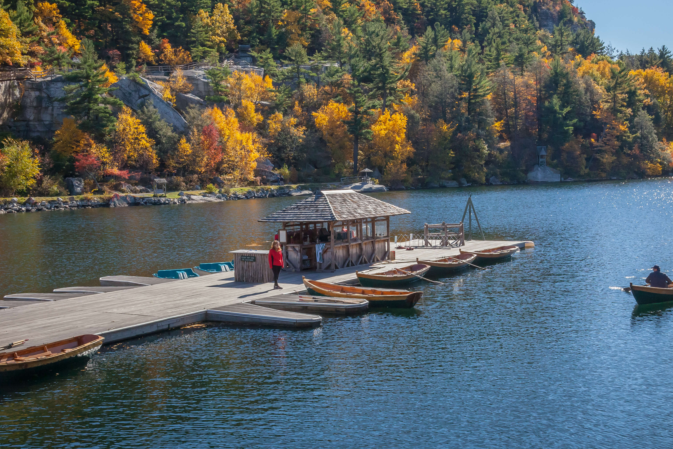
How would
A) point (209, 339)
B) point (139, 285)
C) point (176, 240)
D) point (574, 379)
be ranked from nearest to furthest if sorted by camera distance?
1. point (574, 379)
2. point (209, 339)
3. point (139, 285)
4. point (176, 240)

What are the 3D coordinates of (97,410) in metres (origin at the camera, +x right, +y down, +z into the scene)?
(-6.37, 4.96, 17.72)

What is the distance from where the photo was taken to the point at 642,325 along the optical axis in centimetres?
2497

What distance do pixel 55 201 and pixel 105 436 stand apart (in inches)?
2696

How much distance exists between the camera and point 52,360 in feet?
65.6

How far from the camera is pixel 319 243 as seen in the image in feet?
106

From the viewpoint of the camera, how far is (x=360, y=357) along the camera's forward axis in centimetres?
2158

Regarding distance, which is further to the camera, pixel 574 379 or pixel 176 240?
pixel 176 240

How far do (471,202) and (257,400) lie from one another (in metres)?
41.2

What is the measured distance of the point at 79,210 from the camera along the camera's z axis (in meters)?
75.6

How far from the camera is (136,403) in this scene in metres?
18.1

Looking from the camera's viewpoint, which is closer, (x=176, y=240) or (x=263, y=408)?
(x=263, y=408)

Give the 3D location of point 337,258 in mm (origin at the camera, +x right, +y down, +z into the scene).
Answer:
(94, 1737, 33081)

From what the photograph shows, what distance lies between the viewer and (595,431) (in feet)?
50.8

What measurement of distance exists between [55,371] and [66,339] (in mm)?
1000

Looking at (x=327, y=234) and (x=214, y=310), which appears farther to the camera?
(x=327, y=234)

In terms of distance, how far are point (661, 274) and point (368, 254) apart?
573 inches

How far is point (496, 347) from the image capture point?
73.8ft

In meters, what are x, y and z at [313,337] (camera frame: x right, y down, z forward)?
(-0.85, 4.23, 24.16)

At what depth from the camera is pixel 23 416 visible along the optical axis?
57.3 ft

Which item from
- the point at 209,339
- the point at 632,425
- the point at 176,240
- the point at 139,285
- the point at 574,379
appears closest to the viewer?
the point at 632,425

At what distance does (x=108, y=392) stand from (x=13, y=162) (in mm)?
69569

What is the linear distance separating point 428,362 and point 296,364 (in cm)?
432
